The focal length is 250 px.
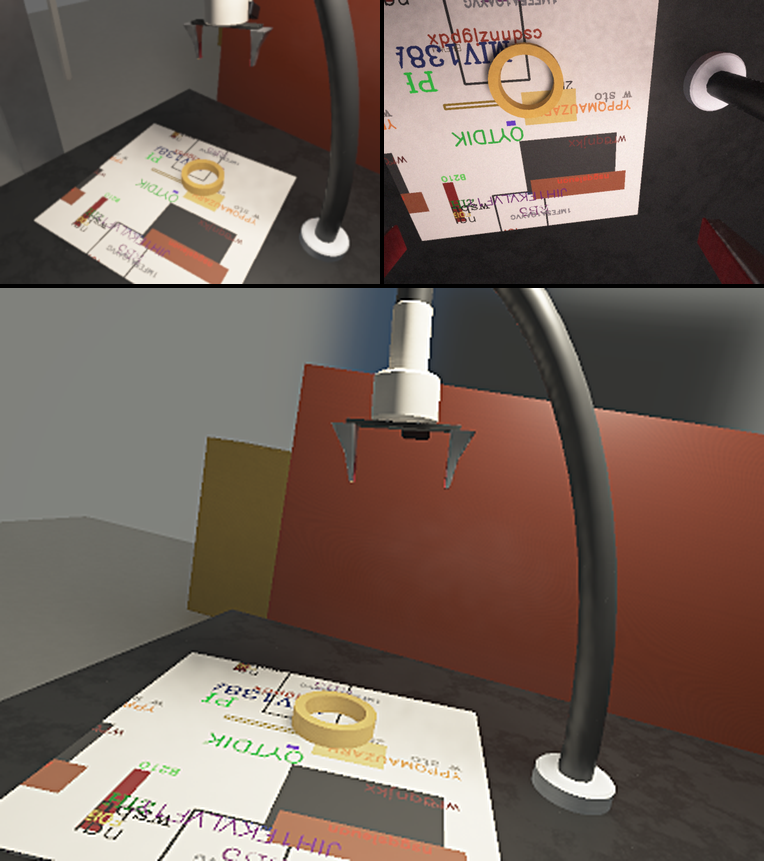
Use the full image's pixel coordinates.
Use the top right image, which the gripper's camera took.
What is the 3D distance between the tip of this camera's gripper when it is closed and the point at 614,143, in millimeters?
349

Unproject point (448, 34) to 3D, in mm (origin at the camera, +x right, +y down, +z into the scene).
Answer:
(-165, -140, 320)

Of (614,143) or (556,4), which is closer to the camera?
(556,4)

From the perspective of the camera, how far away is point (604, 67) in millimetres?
363

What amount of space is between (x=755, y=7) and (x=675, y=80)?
144 millimetres

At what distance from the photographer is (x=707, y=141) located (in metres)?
0.450

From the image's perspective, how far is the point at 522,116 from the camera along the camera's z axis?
14.06 inches

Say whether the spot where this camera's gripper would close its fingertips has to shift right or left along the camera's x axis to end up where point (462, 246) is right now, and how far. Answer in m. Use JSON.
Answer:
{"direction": "left", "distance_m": 0.217}

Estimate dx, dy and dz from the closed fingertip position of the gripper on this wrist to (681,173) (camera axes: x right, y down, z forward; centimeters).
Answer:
(21.8, 3.0, 39.1)

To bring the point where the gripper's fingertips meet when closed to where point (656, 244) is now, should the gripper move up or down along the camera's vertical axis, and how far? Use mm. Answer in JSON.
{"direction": "down", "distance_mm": 204}

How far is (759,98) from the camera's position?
27.6 centimetres

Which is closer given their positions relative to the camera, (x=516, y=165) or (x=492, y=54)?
(x=492, y=54)

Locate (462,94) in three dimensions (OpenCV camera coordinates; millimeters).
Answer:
(-163, -69, 356)

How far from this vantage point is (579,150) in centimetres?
42.2

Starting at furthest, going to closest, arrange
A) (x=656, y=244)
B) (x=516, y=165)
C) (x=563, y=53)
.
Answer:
(x=656, y=244) > (x=516, y=165) > (x=563, y=53)

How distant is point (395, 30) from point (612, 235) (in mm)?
512

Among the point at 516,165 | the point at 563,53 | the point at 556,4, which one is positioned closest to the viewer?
the point at 556,4

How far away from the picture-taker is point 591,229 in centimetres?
51.6

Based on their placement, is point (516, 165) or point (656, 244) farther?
point (656, 244)

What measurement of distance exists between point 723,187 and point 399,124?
598 millimetres

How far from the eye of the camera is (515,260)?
53.1 centimetres

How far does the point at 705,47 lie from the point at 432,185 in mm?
493

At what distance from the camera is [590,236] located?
523 mm

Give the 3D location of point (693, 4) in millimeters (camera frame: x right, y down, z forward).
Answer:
(167, -192, 342)

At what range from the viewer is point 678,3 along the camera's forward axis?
0.339m

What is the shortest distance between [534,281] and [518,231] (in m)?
0.163

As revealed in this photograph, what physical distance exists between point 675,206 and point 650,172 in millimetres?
112
